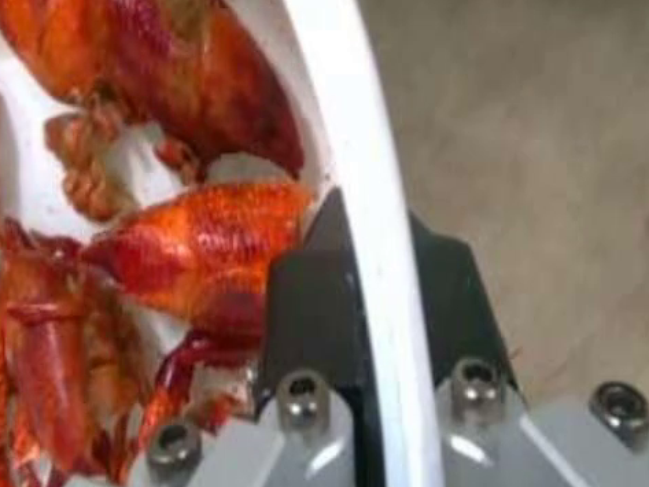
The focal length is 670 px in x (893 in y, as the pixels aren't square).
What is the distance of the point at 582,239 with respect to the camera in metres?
0.71

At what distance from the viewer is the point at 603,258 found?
70.5cm

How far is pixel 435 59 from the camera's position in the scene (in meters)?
0.74

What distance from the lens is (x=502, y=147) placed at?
728 millimetres

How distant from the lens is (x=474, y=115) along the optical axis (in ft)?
2.41

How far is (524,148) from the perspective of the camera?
0.72 meters

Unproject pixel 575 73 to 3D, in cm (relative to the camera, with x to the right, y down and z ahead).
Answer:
(26.6, -13.6, 70.4)

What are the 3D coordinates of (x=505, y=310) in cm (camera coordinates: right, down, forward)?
(19.6, 5.4, 73.6)

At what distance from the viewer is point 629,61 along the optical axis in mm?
689

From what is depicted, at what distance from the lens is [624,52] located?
690 millimetres

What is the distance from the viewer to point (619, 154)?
0.70 metres

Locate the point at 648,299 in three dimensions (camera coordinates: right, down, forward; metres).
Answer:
(0.331, 0.042, 0.695)
